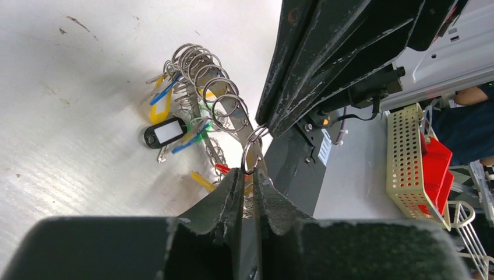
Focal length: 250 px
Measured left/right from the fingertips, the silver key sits 8.2 centimeters to the left.
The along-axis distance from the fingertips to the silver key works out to 5.9 centimeters.
